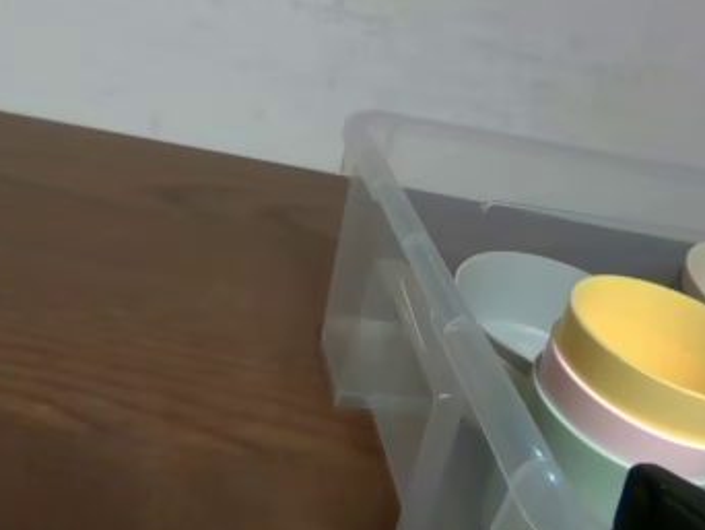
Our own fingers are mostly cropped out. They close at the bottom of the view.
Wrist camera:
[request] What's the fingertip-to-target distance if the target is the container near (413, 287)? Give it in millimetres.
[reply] 158 mm.
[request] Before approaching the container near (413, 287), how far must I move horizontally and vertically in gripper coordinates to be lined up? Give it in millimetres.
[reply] Right 48 mm, down 41 mm.
